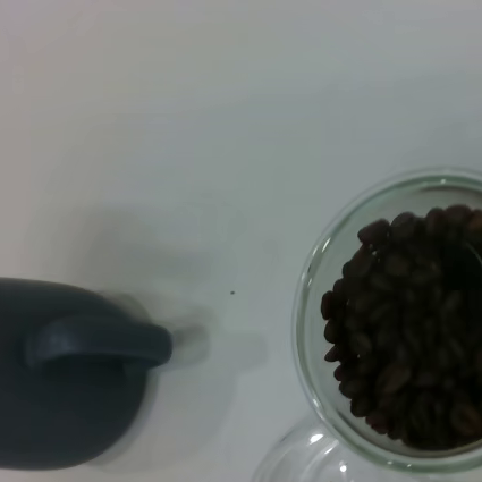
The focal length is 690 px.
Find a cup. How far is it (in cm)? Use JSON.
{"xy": [55, 360], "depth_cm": 29.5}
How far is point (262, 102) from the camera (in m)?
0.348
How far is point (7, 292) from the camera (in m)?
0.304
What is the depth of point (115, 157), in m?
0.400
